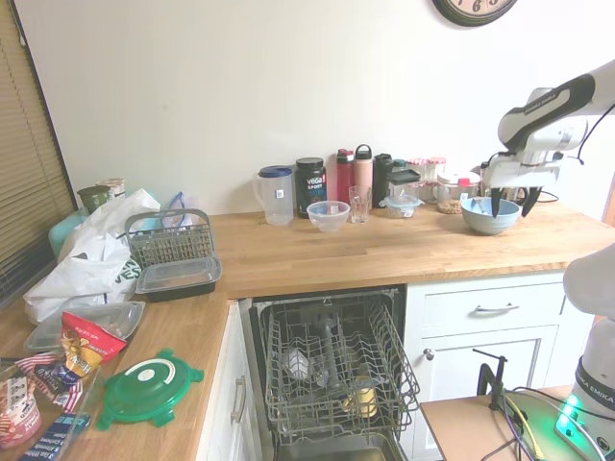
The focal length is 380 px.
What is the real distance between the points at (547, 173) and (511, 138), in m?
0.24
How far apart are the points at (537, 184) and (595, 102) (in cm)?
38.1
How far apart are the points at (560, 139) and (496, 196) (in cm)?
23.2
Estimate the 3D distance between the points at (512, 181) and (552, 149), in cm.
16.0
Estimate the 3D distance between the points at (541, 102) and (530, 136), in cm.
7.9
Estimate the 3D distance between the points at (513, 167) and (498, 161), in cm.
4.6
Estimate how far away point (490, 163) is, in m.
0.99
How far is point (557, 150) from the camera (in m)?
0.86
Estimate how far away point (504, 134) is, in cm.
85.8
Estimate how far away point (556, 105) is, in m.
0.73
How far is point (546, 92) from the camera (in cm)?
87.9
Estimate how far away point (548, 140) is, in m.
0.83
